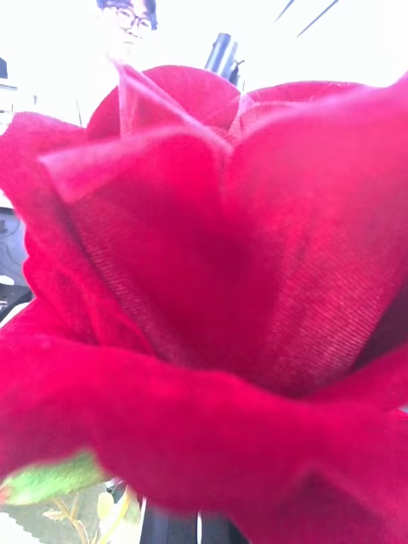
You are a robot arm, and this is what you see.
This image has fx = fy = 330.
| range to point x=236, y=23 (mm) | 3433 |
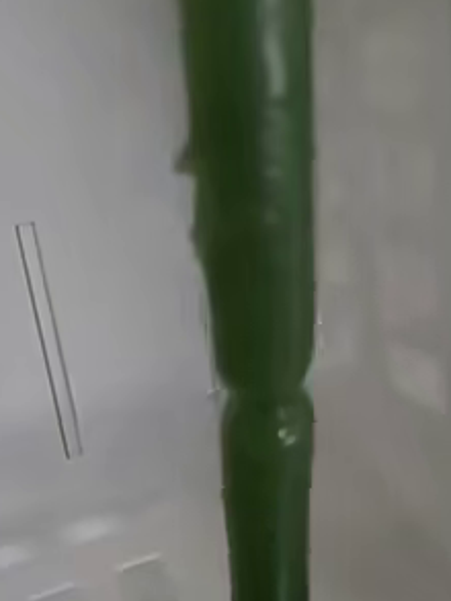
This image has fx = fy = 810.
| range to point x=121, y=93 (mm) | 220 |
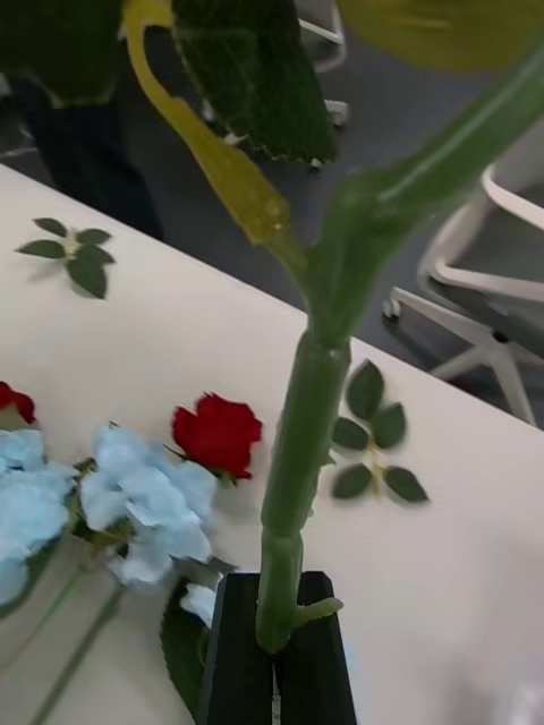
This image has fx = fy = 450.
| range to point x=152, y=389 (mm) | 473 |
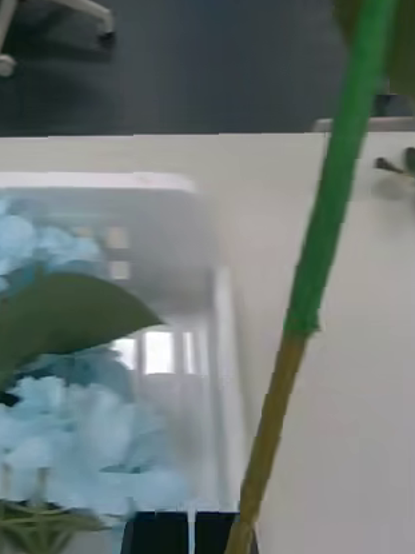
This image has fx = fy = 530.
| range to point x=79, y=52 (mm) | 1738 |
